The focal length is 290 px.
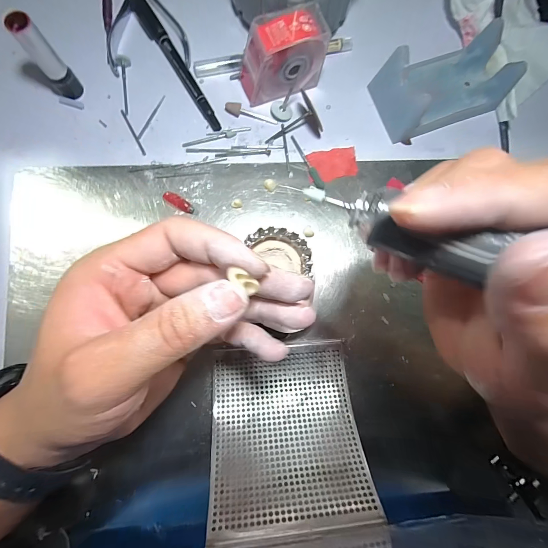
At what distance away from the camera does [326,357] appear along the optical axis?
0.735 feet

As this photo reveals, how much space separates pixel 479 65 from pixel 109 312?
0.357 metres

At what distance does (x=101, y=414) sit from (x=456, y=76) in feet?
1.185

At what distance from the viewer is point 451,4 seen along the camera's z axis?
264 mm

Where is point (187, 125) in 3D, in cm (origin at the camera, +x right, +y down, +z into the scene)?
(-7.3, -12.6, 24.9)

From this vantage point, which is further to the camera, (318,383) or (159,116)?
(159,116)

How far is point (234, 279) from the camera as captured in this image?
0.400ft

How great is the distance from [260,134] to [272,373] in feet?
0.644

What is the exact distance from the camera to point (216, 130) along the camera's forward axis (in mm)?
250

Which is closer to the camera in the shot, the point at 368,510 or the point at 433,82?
the point at 368,510

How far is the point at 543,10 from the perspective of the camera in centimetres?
28.9

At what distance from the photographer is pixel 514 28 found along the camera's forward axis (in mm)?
281

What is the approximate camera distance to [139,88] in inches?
9.85

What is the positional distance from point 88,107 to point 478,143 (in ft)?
1.127

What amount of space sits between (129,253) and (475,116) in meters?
0.313

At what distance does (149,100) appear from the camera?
249mm

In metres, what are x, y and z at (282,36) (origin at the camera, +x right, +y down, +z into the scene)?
(0.006, -0.168, 0.208)

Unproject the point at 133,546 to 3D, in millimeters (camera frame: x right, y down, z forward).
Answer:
(-107, 209, 225)

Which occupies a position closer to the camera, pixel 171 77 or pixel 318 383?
pixel 318 383

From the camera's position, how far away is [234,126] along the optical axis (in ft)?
0.825

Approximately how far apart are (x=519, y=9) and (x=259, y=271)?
38.3cm

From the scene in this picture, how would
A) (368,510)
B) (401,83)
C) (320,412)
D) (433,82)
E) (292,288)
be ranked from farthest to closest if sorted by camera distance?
(433,82), (401,83), (320,412), (368,510), (292,288)

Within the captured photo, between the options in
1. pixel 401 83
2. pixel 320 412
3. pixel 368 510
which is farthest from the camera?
pixel 401 83
